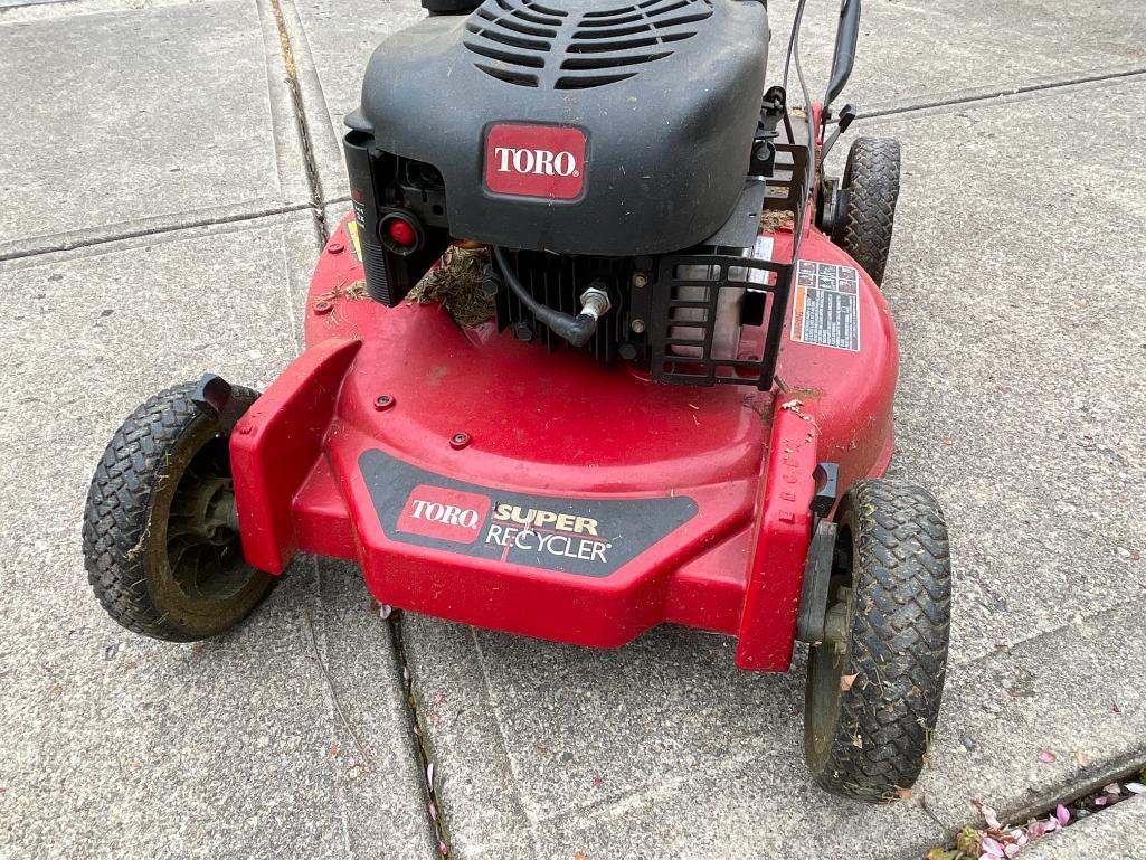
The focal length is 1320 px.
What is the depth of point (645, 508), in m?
0.949
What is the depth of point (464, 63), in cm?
88.9
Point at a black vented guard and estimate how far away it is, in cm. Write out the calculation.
Location: (704, 290)
Endpoints: (680, 384), (806, 148)
Span in the image = sqrt((806 - 680)^2 + (384 - 148)^2) = 268 px
Real span ≈ 19.5 cm
Depth = focal length * real span / span in the image = 1320 * 19.5 / 268 = 96.0 cm
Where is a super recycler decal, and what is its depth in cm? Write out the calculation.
Location: (517, 521)
Endpoints: (372, 500), (687, 521)
Span in the image = sqrt((687 - 372)^2 + (521 - 500)^2) = 316 px
Real span ≈ 22.5 cm
Depth = focal length * real span / span in the image = 1320 * 22.5 / 316 = 94.0 cm
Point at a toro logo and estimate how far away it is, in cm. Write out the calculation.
Location: (536, 161)
Endpoints: (486, 156), (585, 166)
Span in the image = sqrt((585 - 486)^2 + (166 - 156)^2) = 100 px
Real span ≈ 6.4 cm
Depth = focal length * real span / span in the image = 1320 * 6.4 / 100 = 84.5 cm
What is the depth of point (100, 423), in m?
1.300
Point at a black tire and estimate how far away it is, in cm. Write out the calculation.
Location: (880, 643)
Endpoints: (860, 800), (901, 483)
Span in the image = sqrt((901 - 860)^2 + (800 - 483)^2) = 320 px
Real span ≈ 20.7 cm
Depth = focal length * real span / span in the image = 1320 * 20.7 / 320 = 85.4 cm
